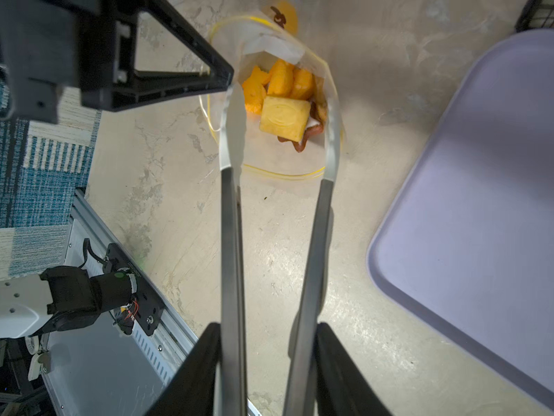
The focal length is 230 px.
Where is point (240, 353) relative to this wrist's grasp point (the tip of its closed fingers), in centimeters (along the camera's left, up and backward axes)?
(0.9, 0.6, 2.0)

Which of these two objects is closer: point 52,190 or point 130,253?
point 130,253

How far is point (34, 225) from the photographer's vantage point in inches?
21.94

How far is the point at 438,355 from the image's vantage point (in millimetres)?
219

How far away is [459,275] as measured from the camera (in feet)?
0.689

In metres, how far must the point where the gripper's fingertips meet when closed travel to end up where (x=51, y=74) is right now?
0.140

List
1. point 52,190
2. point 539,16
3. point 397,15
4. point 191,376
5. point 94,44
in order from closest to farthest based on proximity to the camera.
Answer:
1. point 191,376
2. point 94,44
3. point 539,16
4. point 397,15
5. point 52,190

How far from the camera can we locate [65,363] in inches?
24.57

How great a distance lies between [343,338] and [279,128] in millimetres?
222

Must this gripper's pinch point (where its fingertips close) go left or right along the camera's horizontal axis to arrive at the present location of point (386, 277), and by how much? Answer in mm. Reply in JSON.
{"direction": "right", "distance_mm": 112}

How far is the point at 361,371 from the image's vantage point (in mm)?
252

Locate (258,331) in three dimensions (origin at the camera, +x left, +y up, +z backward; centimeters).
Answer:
(2.5, -15.5, -31.6)

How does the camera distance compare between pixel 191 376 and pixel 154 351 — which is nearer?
pixel 191 376

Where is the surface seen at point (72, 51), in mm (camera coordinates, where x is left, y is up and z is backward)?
(87, 62, -96)

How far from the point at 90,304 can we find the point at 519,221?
53.0cm

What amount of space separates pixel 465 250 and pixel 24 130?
2.503ft

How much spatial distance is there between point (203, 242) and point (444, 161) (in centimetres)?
31.7

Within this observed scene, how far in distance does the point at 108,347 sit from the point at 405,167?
0.661 meters

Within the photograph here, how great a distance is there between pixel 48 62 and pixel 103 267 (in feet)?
1.744

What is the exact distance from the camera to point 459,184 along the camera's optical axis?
209 mm

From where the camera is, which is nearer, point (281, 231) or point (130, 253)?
point (281, 231)

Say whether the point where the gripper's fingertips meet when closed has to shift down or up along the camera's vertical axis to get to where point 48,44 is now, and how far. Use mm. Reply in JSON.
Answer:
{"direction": "up", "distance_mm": 113}

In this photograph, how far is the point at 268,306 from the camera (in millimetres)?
308

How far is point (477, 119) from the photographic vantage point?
0.203 m

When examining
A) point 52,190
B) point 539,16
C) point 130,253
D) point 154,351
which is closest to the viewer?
point 539,16

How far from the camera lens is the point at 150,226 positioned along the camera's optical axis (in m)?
0.433

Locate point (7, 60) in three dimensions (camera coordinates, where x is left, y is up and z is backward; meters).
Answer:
(0.110, 0.056, -0.091)
